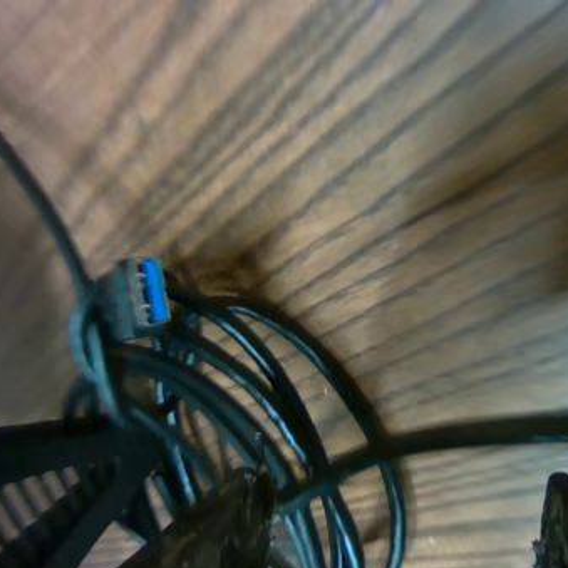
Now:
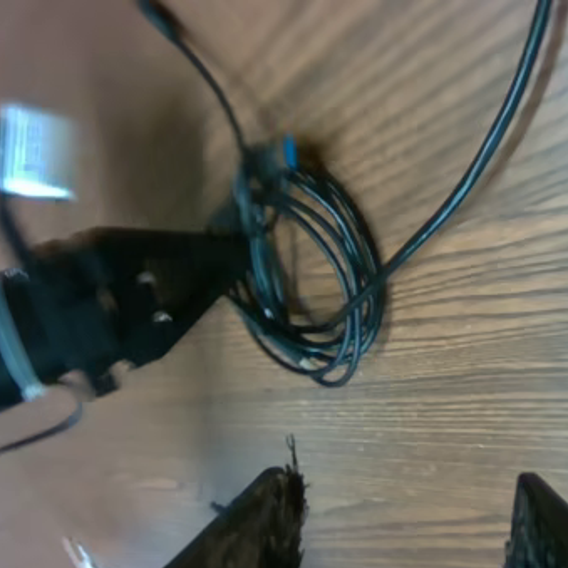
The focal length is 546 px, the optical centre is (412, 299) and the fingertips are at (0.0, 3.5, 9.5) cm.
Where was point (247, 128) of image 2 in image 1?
[92, 248]
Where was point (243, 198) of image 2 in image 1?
[99, 368]
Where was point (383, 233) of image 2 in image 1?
[382, 391]
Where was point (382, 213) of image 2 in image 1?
[379, 357]
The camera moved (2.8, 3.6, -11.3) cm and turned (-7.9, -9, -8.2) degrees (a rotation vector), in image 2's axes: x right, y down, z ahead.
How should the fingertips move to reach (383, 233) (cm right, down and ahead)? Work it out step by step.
In image 1: (382, 391)
Lens distortion: small
Without the rotation = (382, 391) rotated by (7.9, 9, 8.2) degrees = (460, 316)
Shift in y = 316 − 233 = 83 px
Pixels from centre = 316 − 299 = 17 px
Depth = (focal length × move down − pixels from centre × move ahead) ÷ shift = (546 × 3.6 − 17 × (-11.3)) ÷ 83 = (1965.6 − (-192.1)) ÷ 83 = 2157.7 ÷ 83 = 26.0 cm
Right of the camera = (x − centre x) × depth ÷ focal length = (383 − 412) × 26.0 ÷ 546 = -1.4 cm
Down from the camera = (y − centre y) × depth ÷ focal length = (233 − 299) × 26.0 ÷ 546 = -3.1 cm
From the fingertips = (right, down, depth) − fingertips = (-1.4, -3.1, 26.0) − (0.0, 3.5, 9.5) = (-1.4, -6.6, 16.5) cm
If I closed now, would that point be between the fingertips? no
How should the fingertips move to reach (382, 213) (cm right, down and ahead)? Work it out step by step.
In image 1: (379, 357)
Lens distortion: small
Without the rotation = (379, 357) rotated by (7.9, 9, 8.2) degrees = (462, 283)
Shift in x = 462 − 382 = 80 px
Pixels from centre = 462 − 412 = 50 px
Depth = (focal length × move right − pixels from centre × move ahead) ÷ shift = (546 × 2.8 − 50 × (-11.3)) ÷ 80 = (1528.8 − (-565)) ÷ 80 = 2093.8 ÷ 80 = 26.2 cm
Right of the camera = (x − centre x) × depth ÷ focal length = (382 − 412) × 26.2 ÷ 546 = -1.4 cm
Down from the camera = (y − centre y) × depth ÷ focal length = (213 − 299) × 26.2 ÷ 546 = -4.1 cm
From the fingertips = (right, down, depth) − fingertips = (-1.4, -4.1, 26.2) − (0.0, 3.5, 9.5) = (-1.4, -7.6, 16.7) cm
If I closed now, would that point be between the fingertips? no
